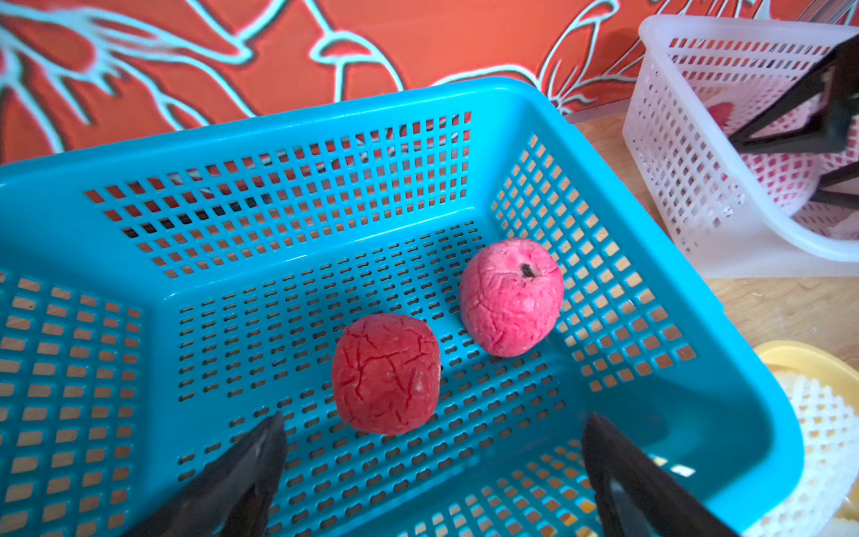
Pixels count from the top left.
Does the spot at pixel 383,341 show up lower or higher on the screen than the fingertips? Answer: higher
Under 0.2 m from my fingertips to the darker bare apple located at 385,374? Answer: yes
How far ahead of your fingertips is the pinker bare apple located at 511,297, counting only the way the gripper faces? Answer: 0.091 m
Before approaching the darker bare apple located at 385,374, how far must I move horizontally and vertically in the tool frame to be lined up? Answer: 0.027 m left; 0.036 m down
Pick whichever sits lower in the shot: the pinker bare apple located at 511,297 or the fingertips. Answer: the fingertips
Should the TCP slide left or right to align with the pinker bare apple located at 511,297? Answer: right
